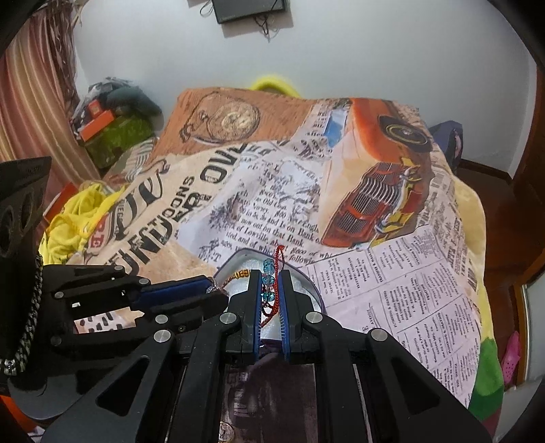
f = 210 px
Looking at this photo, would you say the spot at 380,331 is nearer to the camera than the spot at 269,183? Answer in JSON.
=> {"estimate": true}
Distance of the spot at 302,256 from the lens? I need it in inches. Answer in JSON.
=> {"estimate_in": 8.1}
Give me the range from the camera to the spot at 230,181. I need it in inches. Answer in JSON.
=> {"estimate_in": 9.9}
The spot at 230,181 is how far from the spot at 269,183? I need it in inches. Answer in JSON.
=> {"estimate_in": 1.9}
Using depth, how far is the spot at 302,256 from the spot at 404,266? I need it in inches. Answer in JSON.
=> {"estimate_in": 4.0}
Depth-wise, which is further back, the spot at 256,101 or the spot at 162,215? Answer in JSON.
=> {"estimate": "spot at 256,101"}
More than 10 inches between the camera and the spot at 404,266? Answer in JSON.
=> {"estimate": false}
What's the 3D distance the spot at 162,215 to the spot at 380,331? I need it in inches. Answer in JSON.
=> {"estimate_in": 11.1}
